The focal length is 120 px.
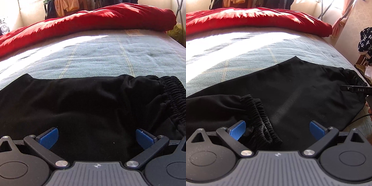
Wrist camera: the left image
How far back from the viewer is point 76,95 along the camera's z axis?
18.4cm

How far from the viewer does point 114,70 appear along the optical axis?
0.267 metres

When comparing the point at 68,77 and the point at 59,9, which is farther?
the point at 59,9

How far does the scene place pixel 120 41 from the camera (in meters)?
0.420

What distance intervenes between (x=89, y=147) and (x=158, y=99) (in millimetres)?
106

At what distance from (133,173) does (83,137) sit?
0.346 ft

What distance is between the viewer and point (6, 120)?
0.182 m

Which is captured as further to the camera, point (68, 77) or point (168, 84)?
point (68, 77)

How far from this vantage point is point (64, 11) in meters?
1.432

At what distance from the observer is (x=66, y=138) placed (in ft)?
0.483

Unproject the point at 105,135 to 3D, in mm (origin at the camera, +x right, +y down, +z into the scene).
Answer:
(15, 52, 140)

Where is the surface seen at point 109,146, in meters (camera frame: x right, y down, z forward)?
(0.019, 0.061, 0.129)

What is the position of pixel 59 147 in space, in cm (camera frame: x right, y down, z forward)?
(-4.4, 6.9, 13.9)

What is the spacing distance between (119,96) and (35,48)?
547 millimetres

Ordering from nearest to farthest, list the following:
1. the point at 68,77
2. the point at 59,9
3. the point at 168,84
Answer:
the point at 168,84
the point at 68,77
the point at 59,9

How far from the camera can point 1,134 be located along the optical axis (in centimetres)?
15.8

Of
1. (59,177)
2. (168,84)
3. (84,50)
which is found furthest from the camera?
(84,50)

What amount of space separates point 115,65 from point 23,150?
261mm

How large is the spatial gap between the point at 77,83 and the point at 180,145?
6.70 inches

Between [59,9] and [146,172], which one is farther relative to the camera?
[59,9]

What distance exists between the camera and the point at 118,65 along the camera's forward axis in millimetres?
283

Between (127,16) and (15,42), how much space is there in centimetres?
68.4

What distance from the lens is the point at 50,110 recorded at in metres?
0.186
